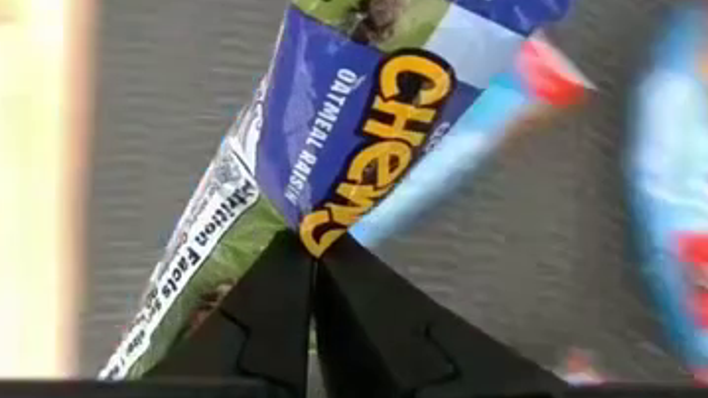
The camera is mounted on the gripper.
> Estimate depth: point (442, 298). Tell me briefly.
Around 22.3 cm.
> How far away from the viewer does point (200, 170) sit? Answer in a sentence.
That's 22.5 cm.
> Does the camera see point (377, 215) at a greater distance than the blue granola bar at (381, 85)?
yes
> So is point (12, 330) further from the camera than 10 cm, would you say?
yes
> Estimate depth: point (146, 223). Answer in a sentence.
I'd say 22.6 cm.
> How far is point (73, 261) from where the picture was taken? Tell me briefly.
22.7 cm.
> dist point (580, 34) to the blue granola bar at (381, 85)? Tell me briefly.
About 15.8 cm.
